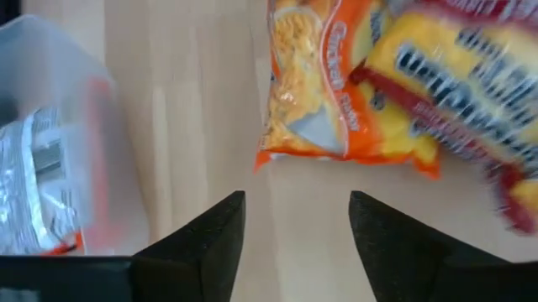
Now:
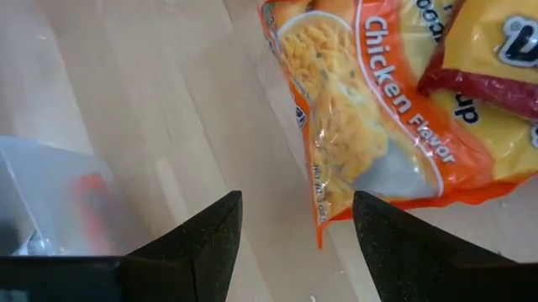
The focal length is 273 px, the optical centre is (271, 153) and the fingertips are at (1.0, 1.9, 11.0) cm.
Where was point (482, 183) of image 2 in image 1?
[372, 153]
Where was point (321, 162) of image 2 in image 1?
[274, 109]
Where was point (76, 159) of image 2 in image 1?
[93, 64]
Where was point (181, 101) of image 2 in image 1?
[189, 49]
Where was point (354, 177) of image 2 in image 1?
[290, 121]
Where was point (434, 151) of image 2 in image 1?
[347, 121]
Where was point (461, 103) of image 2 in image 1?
[376, 95]
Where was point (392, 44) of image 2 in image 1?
[345, 43]
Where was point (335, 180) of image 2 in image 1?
[278, 122]
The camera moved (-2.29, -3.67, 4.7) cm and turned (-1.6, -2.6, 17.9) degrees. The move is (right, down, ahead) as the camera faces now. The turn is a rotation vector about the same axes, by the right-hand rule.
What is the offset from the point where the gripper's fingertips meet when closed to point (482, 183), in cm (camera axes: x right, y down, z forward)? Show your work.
Same point in image 1: (372, 153)
Lens distortion: small
Without the rotation = (372, 153) rotated by (1.6, 2.6, -17.9) degrees = (380, 112)
Shift in x = 380 − 482 = -102 px
Pixels from centre = 380 − 271 = 109 px
Depth = (focal length × move right − pixels from centre × move ahead) / shift = (273 × (-2.29) − 109 × 4.7) / (-102) = (-625.17 − 512.3) / (-102) = -1137.47 / (-102) = 11.2 cm
Right of the camera = (x − centre x) × depth / focal length = (482 − 271) × 11.2 / 273 = 8.7 cm
Down from the camera = (y − centre y) × depth / focal length = (183 − 153) × 11.2 / 273 = 1.2 cm
Offset = (right, down, depth) − fingertips = (8.7, 1.2, 11.2) − (1.0, 1.9, 11.0) = (7.7, -0.7, 0.2) cm
Would the fingertips close on that exact spot? no
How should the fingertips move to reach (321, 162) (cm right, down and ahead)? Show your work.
Same point in image 1: (274, 109)
Lens distortion: small
Without the rotation = (274, 109) rotated by (1.6, 2.6, -17.9) degrees = (271, 101)
Shift in y = 101 − 162 = -61 px
Pixels from centre = 101 − 153 = -52 px
Depth = (focal length × move down − pixels from centre × move ahead) / shift = (273 × (-3.67) − (-52) × 4.7) / (-61) = (-1001.91 − (-244.4)) / (-61) = -757.51 / (-61) = 12.4 cm
Right of the camera = (x − centre x) × depth / focal length = (321 − 271) × 12.4 / 273 = 2.3 cm
Down from the camera = (y − centre y) × depth / focal length = (162 − 153) × 12.4 / 273 = 0.4 cm
Offset = (right, down, depth) − fingertips = (2.3, 0.4, 12.4) − (1.0, 1.9, 11.0) = (1.3, -1.5, 1.4) cm
Would the fingertips close on that exact spot? no
